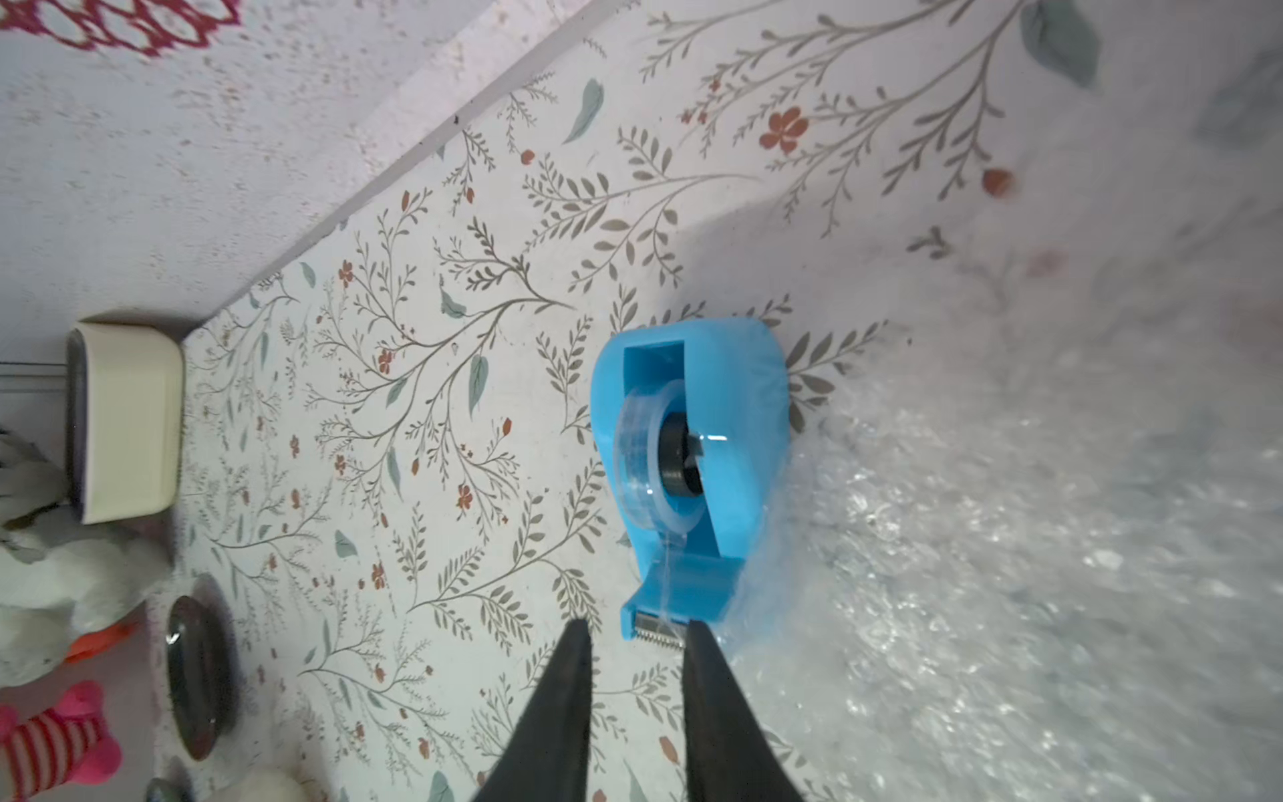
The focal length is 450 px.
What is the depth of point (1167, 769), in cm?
10.9
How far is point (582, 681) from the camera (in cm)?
7.9
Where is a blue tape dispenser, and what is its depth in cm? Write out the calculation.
Position in the image: (688, 408)
Opposite edges: (614, 495), (779, 470)
Span in the image = √((779 − 614)² + (495 − 470)²) = 167 px
Real span ≈ 5.1 cm
Depth = focal length × real span ÷ span in the image = 450 × 5.1 ÷ 167 = 13.7 cm
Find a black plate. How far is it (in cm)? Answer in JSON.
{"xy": [194, 641], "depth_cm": 45.9}
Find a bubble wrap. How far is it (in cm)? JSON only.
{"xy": [1004, 625], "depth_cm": 12.5}
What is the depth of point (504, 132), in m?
0.228
